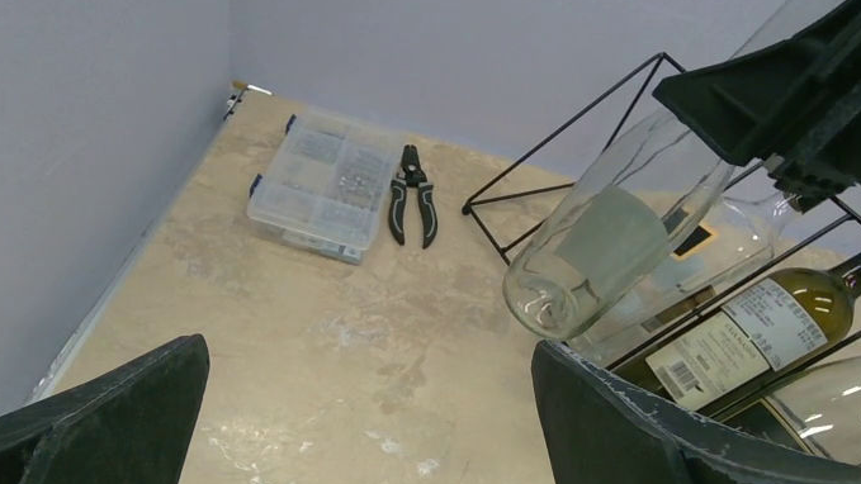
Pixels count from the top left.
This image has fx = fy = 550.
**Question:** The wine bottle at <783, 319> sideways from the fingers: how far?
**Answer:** The horizontal offset in the image from the tool tip to the wine bottle at <783, 319> is 32 centimetres to the right.

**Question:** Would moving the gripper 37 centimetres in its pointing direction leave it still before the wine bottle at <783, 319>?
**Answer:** no

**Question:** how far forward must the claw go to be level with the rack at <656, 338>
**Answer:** Along the tool axis, the rack at <656, 338> sits beyond the tool tip by 20 centimetres.

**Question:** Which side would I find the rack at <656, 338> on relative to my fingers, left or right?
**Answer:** Aligning the TCP with the rack at <656, 338> requires a shift to the right.

